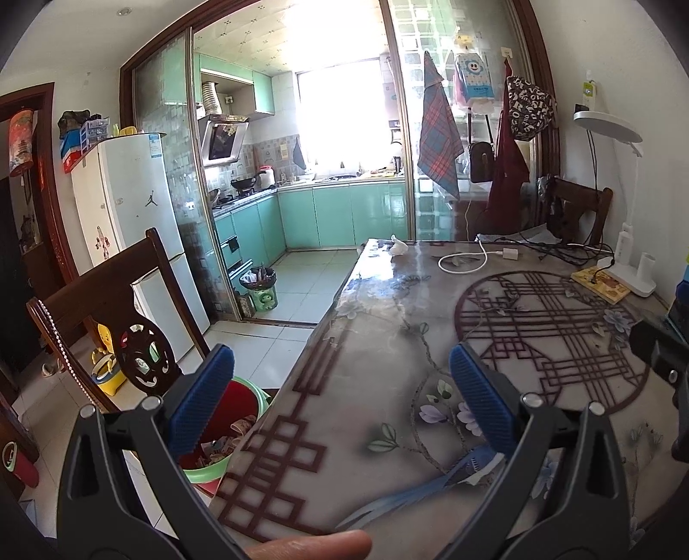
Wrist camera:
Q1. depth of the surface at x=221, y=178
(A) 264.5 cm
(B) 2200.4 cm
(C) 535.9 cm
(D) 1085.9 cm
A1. (A) 264.5 cm

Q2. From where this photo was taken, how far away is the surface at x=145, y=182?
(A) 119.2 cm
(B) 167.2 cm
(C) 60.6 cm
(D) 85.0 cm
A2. (A) 119.2 cm

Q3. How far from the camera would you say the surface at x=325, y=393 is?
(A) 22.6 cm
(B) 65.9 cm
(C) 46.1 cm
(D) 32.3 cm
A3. (D) 32.3 cm

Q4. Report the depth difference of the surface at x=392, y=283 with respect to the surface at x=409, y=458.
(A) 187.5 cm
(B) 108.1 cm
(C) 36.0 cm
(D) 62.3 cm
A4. (C) 36.0 cm

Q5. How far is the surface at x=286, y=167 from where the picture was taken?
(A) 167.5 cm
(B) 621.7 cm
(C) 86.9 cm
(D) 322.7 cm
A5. (D) 322.7 cm

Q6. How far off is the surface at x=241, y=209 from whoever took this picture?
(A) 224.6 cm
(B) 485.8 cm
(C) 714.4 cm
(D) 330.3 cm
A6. (A) 224.6 cm

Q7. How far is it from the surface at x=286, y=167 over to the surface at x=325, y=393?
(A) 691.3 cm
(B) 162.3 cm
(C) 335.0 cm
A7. (C) 335.0 cm

